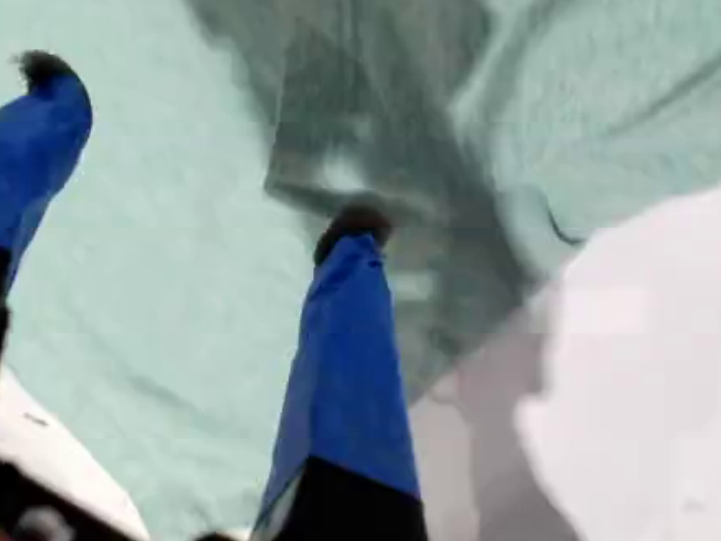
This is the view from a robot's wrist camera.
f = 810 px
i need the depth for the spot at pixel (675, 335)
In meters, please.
0.212
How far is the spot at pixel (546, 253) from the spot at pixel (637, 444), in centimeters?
7.0
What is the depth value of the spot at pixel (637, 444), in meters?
0.237
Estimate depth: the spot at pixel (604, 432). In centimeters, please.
23.7
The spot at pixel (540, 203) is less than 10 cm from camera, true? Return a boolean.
False
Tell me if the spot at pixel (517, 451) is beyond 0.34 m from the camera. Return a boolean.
False
